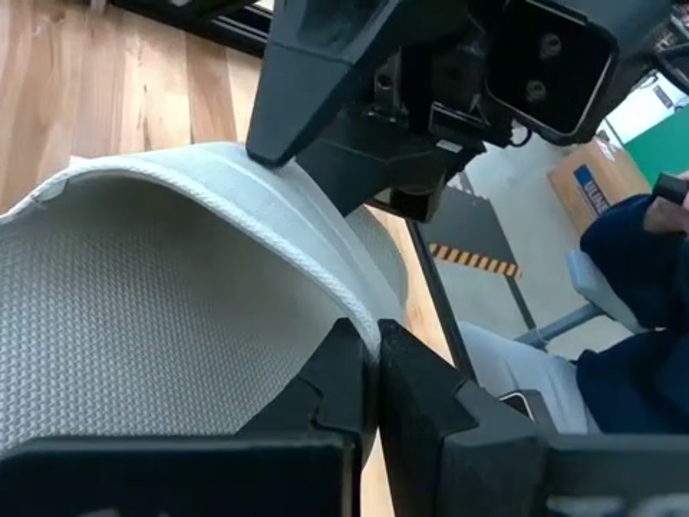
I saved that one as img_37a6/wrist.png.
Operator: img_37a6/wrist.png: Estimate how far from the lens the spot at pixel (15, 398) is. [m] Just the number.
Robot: 0.11
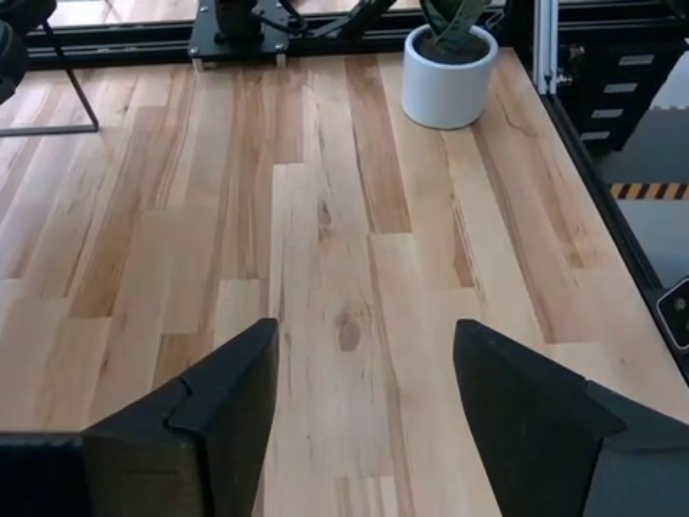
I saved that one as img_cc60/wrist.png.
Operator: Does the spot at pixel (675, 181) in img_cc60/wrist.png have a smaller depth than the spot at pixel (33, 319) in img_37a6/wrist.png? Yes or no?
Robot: no
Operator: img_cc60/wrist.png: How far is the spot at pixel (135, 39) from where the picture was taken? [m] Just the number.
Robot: 0.62
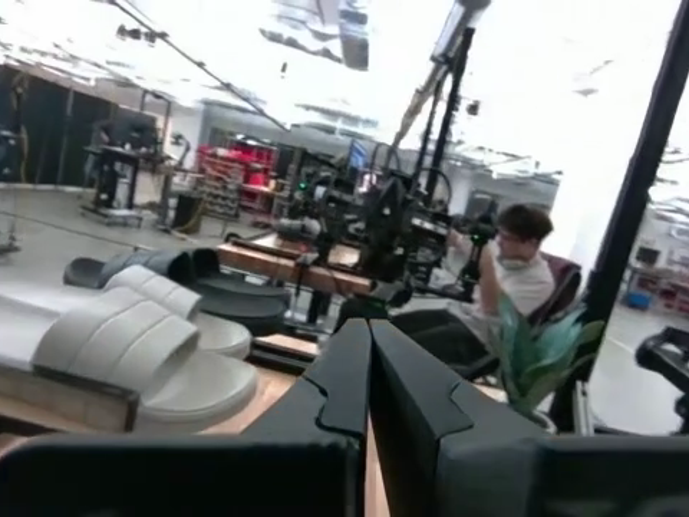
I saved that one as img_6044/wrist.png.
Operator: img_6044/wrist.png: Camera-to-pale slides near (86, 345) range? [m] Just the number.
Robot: 0.29
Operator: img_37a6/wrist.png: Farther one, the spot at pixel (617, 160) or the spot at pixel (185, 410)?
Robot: spot at pixel (617, 160)
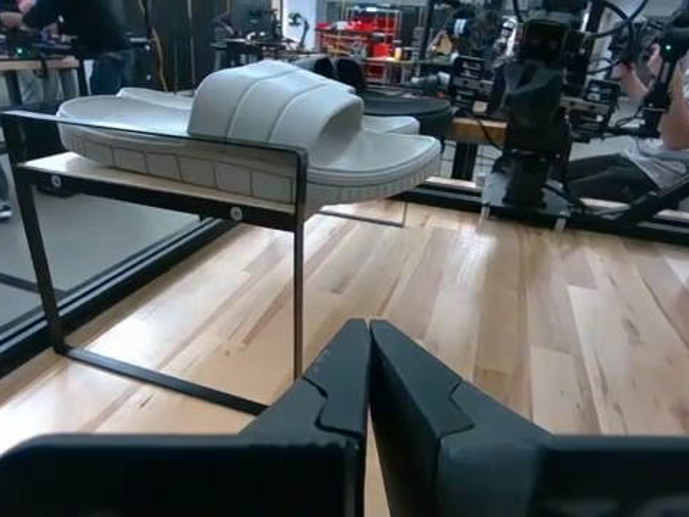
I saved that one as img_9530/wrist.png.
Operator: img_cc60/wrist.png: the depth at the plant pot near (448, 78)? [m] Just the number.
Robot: 0.47
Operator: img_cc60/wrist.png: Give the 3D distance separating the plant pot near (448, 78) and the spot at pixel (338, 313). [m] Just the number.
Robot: 0.27
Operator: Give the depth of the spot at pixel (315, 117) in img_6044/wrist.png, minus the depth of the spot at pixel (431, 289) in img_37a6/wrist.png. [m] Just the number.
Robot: 4.34
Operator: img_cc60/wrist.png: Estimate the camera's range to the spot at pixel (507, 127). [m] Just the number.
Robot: 0.53
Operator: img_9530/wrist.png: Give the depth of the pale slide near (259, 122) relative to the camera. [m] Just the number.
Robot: 0.24
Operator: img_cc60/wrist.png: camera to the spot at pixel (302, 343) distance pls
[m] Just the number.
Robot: 0.37
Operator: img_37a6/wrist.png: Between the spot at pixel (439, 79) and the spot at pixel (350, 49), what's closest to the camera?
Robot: spot at pixel (350, 49)
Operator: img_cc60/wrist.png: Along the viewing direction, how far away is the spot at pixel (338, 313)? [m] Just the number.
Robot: 0.39
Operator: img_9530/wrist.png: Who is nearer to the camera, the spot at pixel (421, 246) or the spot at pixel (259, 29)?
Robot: spot at pixel (421, 246)
